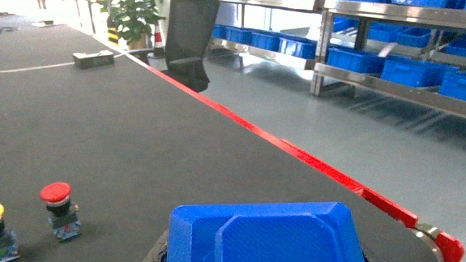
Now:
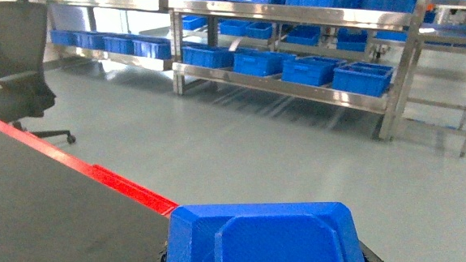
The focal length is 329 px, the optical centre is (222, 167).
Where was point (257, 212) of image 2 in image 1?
on the gripper
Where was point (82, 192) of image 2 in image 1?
[279, 163]
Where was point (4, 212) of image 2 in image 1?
[219, 166]
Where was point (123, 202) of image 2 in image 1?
[318, 178]
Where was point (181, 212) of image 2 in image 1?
on the gripper
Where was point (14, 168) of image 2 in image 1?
[217, 133]
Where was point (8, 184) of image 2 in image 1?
[217, 145]
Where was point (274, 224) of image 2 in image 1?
on the gripper
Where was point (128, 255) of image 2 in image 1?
hidden
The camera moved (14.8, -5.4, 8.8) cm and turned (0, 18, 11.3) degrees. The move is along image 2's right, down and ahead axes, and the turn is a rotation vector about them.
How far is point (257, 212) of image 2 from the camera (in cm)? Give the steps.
In image 1: it moves with the camera, so can't triangulate
Estimated depth ≈ 7.6 cm
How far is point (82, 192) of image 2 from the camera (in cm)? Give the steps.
In image 1: (279, 163)
Lens distortion: small
Corrected for the turn = (279, 163) rotated by (0, -18, -11.3) degrees = (174, 162)
Parallax in x = 174 - 82 = 92 px
Pixels from centre = 174 - 222 = -48 px
Depth = (focal length · move right - pixels from centre · move ahead) / parallax = (329 · 14.8 - (-48) · 8.8) / 92 = (4869.2 - (-422.4)) / 92 = 5291.6 / 92 = 57.5 cm
